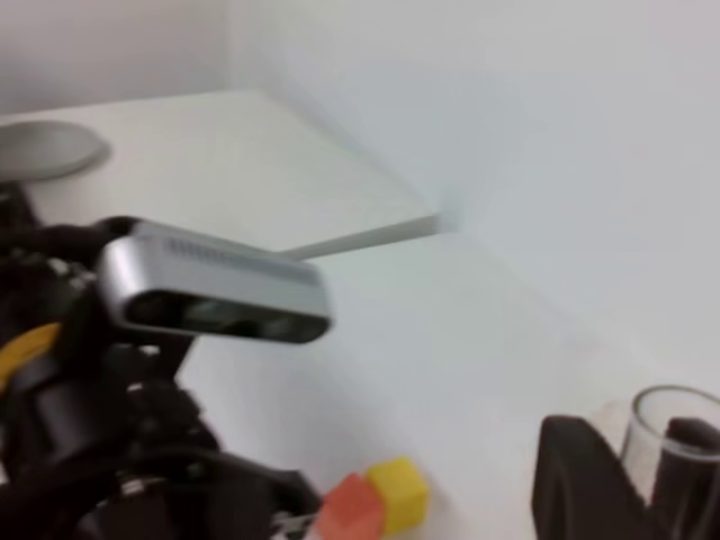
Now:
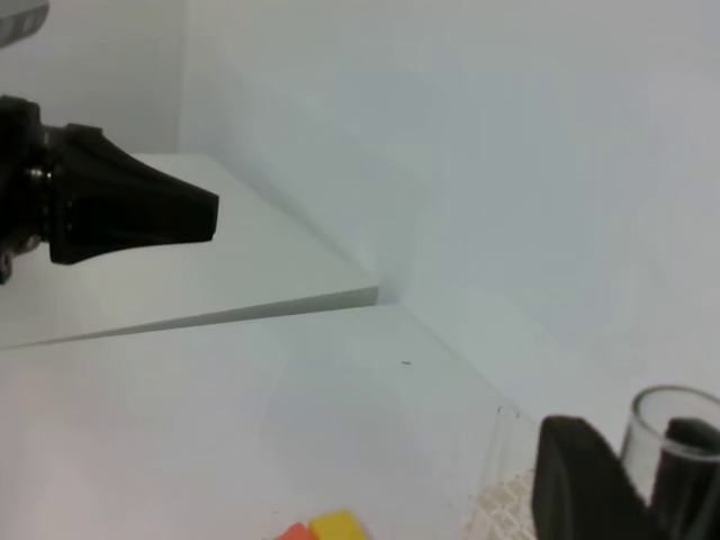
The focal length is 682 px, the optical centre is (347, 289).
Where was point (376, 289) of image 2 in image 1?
[434, 218]
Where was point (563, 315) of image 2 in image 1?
[643, 232]
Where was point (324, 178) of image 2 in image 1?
[373, 101]
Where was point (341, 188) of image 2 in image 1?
[392, 110]
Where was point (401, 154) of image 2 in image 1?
[453, 66]
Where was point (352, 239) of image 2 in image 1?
[407, 165]
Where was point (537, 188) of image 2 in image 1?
[609, 89]
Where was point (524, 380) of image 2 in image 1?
[601, 306]
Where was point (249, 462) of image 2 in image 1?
[303, 409]
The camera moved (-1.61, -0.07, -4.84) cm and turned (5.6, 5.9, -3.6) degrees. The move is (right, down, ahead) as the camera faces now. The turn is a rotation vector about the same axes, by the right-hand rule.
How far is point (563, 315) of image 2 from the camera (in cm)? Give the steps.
Same point in image 1: (643, 232)
Lens distortion: small
Corrected for the turn = (643, 232) rotated by (-5.6, -5.9, 3.6) degrees = (563, 315)
Parallax in x = 563 - 563 = 0 px, too small to triangulate
Depth ≈ 70.3 cm
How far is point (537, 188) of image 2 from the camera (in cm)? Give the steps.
Same point in image 1: (609, 89)
Lens distortion: small
Corrected for the turn = (609, 89) rotated by (-5.6, -5.9, 3.6) degrees = (536, 179)
Parallax in y = 179 - 188 = -9 px, too small to triangulate
Depth ≈ 71.5 cm
